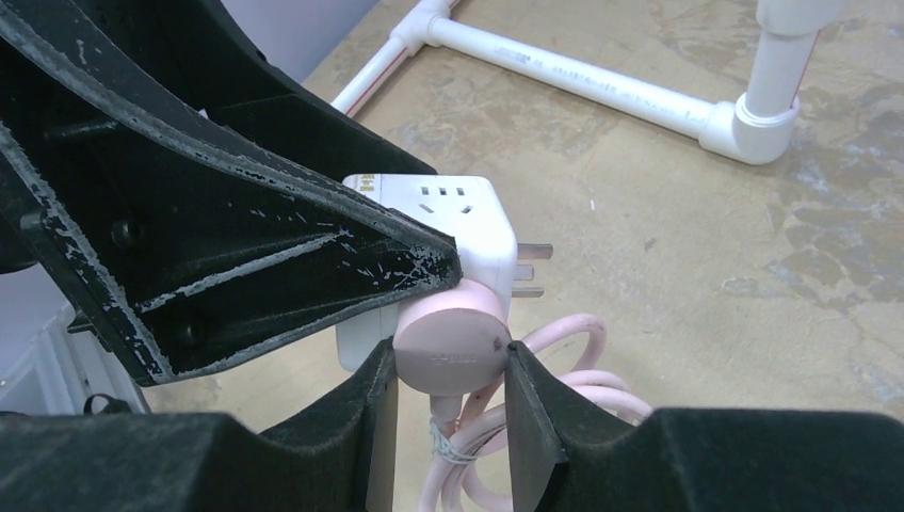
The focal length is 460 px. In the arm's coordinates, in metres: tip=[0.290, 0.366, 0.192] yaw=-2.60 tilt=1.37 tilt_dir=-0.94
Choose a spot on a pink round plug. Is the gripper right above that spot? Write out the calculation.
Pink round plug: at (453, 338)
Spot straight below the gripper: (454, 344)
Gap right in the image ≈ 0.006 m
Gap up in the image ≈ -0.005 m
Image right, in the arm's axes = (cos(yaw), sin(yaw)) = (cos(-2.60), sin(-2.60)) = (-0.857, -0.516)
Image up, in the arm's axes = (-sin(yaw), cos(yaw)) = (0.516, -0.857)
Move = gap right · image right + gap up · image up = 0.006 · (-0.857, -0.516) + (-0.005) · (0.516, -0.857) = (-0.008, 0.001) m
Goal = tip + move = (0.290, 0.366) + (-0.008, 0.001) = (0.282, 0.367) m
Length of the move = √((-0.008)² + 0.001²) = 0.008 m
Lined up (within 0.02 m)? 0.008 < 0.02, so yes
